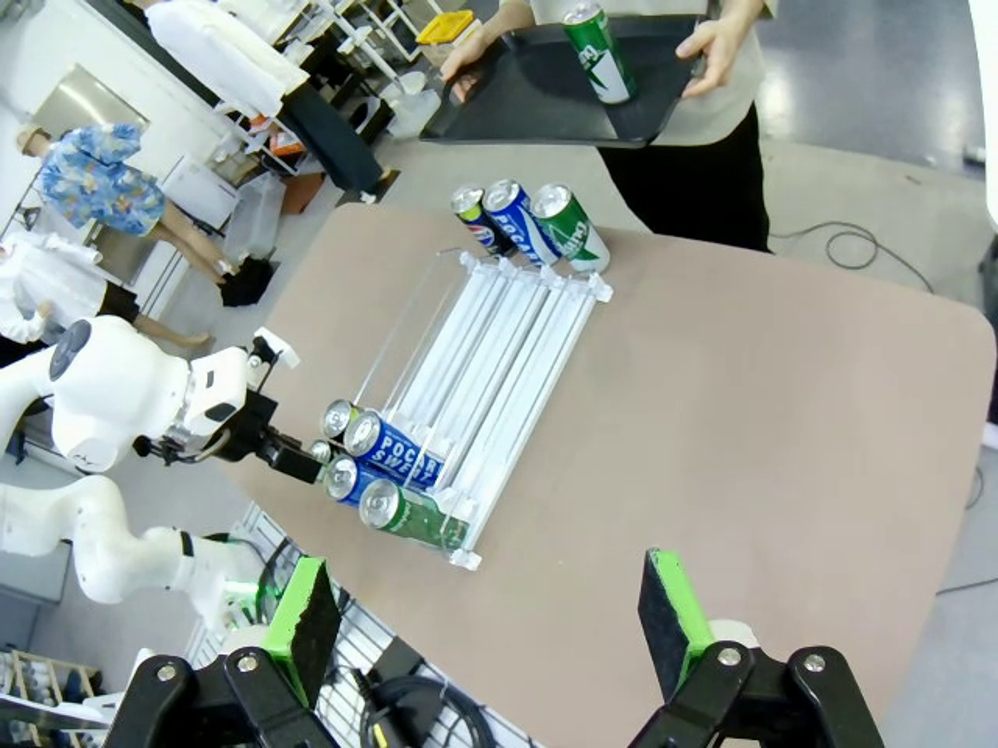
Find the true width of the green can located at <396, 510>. 47 mm.
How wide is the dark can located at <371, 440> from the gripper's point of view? 48 mm.
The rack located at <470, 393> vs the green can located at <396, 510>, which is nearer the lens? The green can.
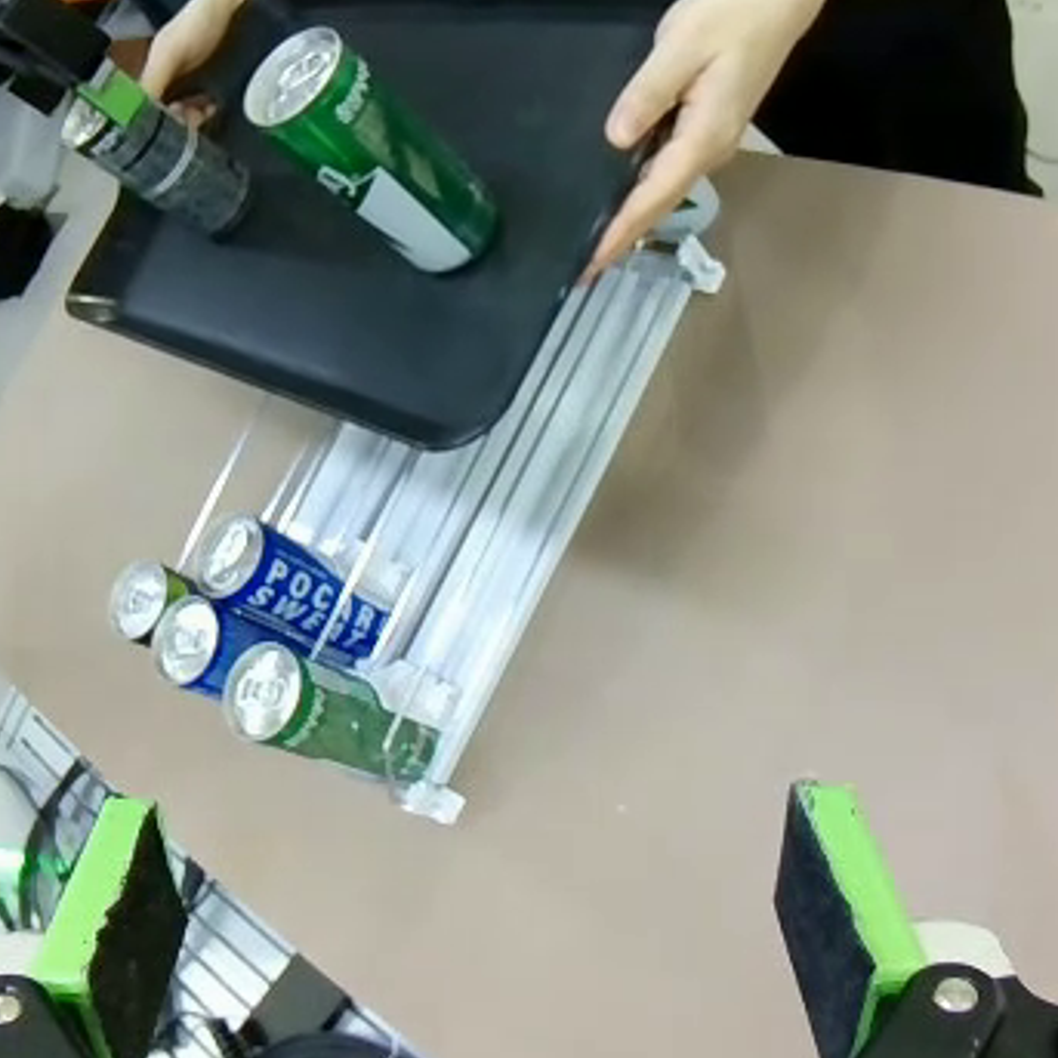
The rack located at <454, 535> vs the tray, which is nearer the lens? The tray.
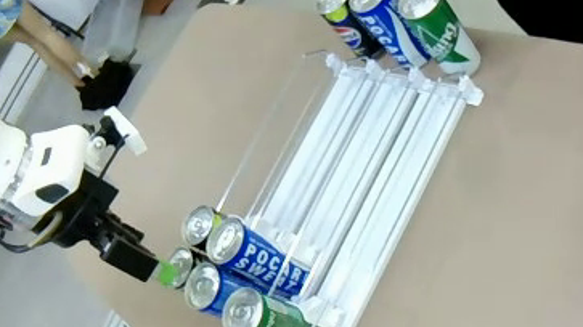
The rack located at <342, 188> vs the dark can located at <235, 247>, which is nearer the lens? The dark can.
